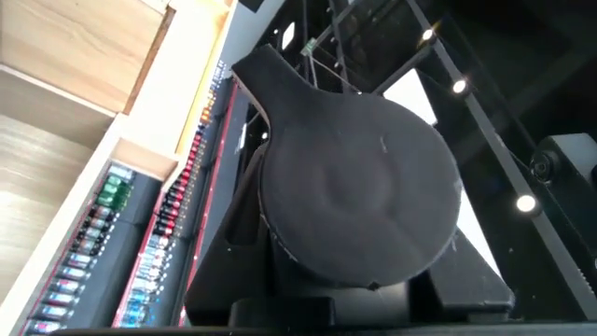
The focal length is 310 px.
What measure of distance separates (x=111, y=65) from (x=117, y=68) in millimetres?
12

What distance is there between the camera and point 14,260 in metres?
0.600

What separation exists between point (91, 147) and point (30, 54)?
25.8cm

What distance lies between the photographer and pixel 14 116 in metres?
0.733

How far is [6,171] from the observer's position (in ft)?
2.217

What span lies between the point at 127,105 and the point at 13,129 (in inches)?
10.79

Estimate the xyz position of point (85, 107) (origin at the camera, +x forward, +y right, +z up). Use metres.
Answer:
(0.731, -0.515, 0.143)

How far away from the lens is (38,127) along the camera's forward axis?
0.762 metres

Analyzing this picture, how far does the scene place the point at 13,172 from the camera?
0.683 metres

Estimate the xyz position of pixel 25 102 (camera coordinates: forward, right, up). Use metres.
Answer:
(0.707, -0.640, 0.151)

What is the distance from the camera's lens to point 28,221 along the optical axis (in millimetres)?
651

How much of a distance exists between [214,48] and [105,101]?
582mm

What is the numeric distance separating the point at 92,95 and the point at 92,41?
0.149 meters

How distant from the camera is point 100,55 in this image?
647mm

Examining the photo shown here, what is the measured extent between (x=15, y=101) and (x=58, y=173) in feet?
0.616

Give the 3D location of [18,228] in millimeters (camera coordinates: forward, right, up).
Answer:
(634, -590, -132)

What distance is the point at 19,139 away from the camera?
0.724 meters

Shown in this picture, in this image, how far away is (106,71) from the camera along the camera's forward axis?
0.675 meters
